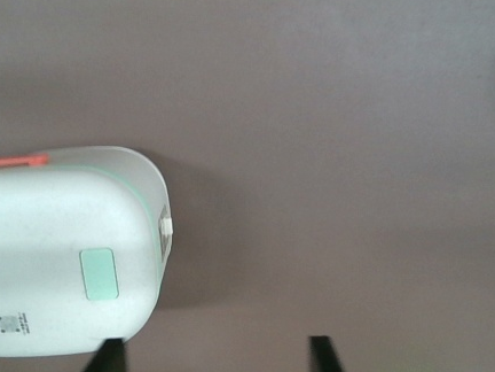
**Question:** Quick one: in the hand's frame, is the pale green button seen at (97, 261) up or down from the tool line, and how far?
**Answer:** 1.1 in down

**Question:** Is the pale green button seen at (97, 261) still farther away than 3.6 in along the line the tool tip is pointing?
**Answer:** Yes

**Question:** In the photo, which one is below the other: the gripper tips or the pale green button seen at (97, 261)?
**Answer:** The gripper tips

